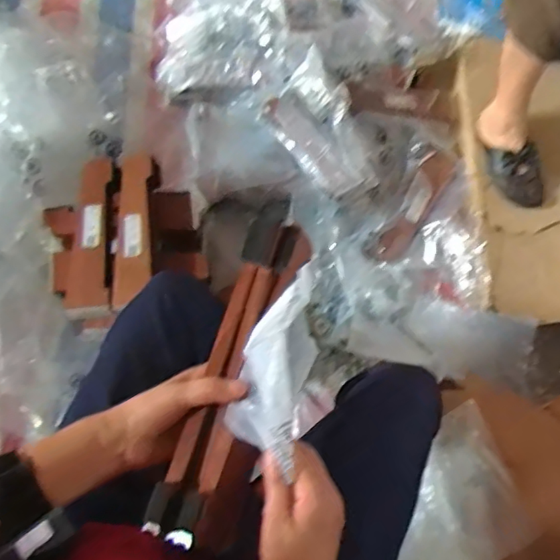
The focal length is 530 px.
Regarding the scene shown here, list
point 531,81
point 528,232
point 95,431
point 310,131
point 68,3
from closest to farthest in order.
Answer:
point 95,431, point 531,81, point 528,232, point 310,131, point 68,3

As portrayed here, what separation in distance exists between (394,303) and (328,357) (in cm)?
17.7

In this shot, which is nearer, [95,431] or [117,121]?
[95,431]

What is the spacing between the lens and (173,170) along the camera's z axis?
1196mm

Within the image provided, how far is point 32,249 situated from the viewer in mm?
1011

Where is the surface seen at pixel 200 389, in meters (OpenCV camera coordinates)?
(-0.071, 0.097, 0.470)

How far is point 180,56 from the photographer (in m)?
1.19

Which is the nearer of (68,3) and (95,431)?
(95,431)

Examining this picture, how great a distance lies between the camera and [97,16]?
1.31 metres

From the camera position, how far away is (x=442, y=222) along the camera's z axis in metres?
1.08

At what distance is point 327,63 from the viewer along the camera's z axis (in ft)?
3.98

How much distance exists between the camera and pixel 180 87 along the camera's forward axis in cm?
120.7

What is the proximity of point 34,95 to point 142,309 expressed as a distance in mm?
636

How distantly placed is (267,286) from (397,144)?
0.80m

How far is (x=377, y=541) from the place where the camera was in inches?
21.10

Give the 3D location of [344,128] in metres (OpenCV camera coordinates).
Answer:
(0.136, -0.321, 1.125)

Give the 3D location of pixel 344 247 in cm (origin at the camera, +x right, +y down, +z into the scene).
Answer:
(13.6, -6.9, 112.9)

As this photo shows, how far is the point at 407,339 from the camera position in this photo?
1.06 meters

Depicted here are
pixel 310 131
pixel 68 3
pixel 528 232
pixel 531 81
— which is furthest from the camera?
pixel 68 3

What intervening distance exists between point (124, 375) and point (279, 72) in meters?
0.79

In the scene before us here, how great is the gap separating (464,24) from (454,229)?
471 millimetres

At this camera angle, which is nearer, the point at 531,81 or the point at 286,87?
the point at 531,81

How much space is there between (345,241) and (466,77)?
480mm
